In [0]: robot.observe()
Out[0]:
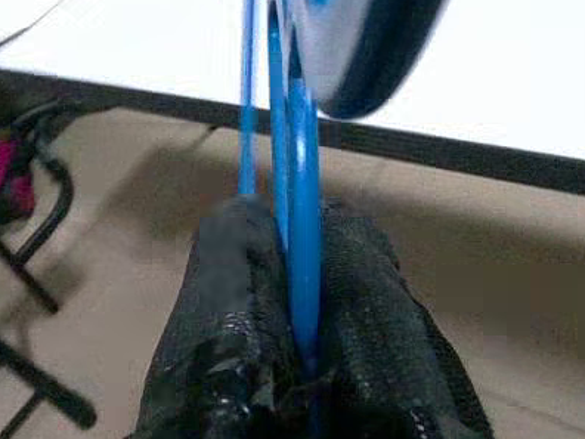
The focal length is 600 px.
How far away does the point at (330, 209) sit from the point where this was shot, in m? 0.081 metres
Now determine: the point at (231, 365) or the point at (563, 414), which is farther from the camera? the point at (563, 414)
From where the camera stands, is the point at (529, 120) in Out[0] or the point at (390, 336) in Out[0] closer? the point at (390, 336) in Out[0]
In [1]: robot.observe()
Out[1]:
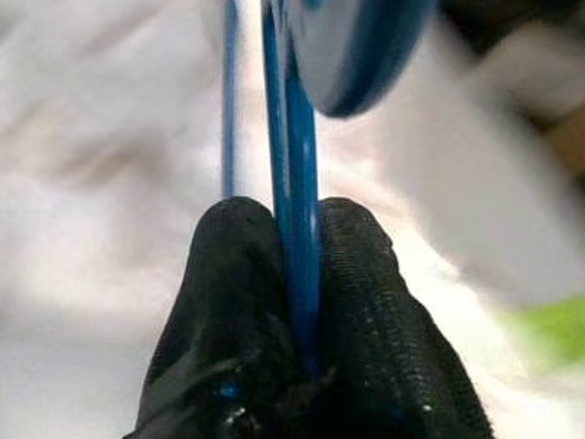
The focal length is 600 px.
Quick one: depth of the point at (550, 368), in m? 0.351 metres
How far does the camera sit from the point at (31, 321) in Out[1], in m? 0.200 metres
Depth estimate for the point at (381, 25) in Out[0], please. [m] 0.062 metres
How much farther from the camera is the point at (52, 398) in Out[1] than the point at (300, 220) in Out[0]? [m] 0.124 metres
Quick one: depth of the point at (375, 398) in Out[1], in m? 0.061 metres
